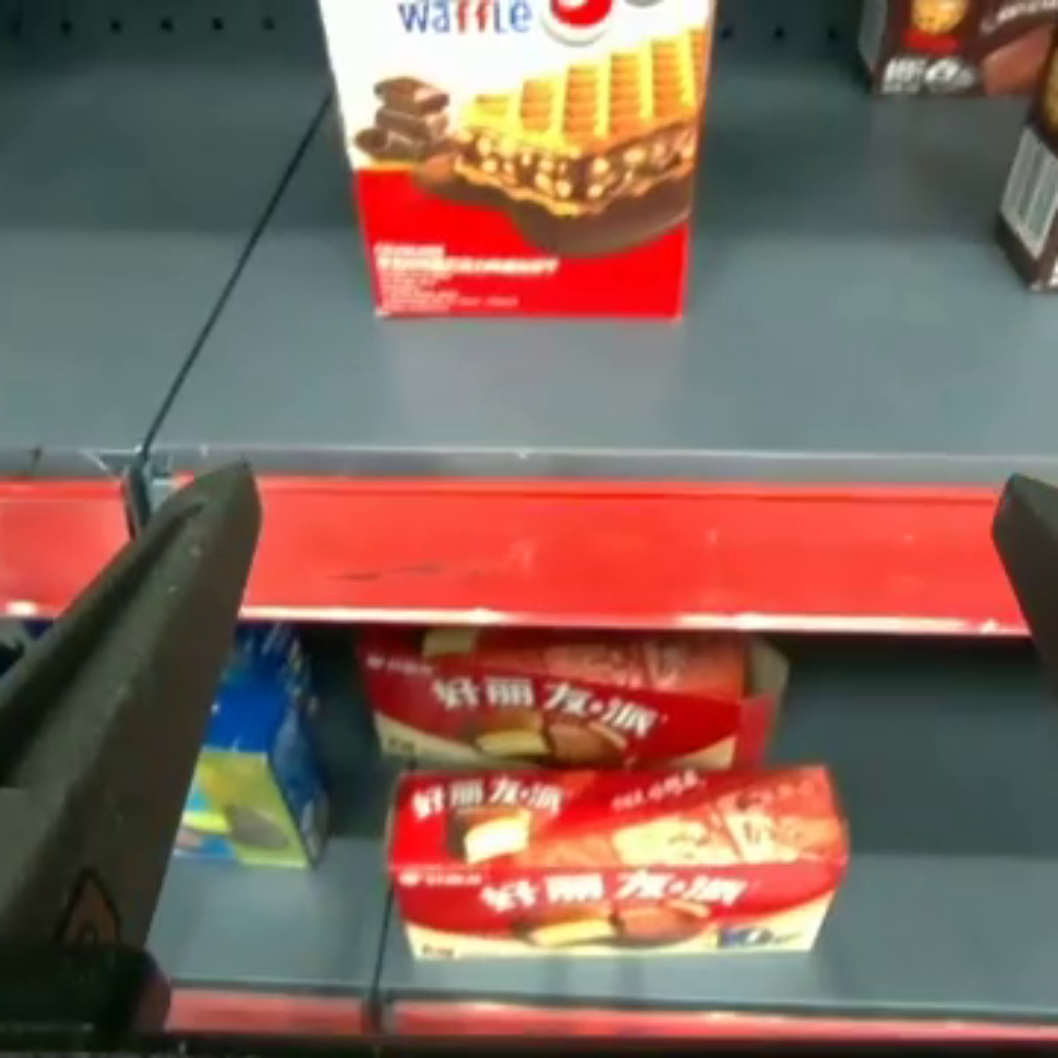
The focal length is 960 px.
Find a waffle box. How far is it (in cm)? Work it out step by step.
Position in the image: (521, 101)
Opposite edges: (351, 158), (697, 158)
Size in the image = 697 - 351 = 346 px
Actual size ≈ 10.1 cm
Distance = focal length · actual size / size in the image = 960 · 10.1 / 346 = 28.0 cm
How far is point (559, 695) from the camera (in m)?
0.607
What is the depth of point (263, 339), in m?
0.306
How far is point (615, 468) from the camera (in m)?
0.265
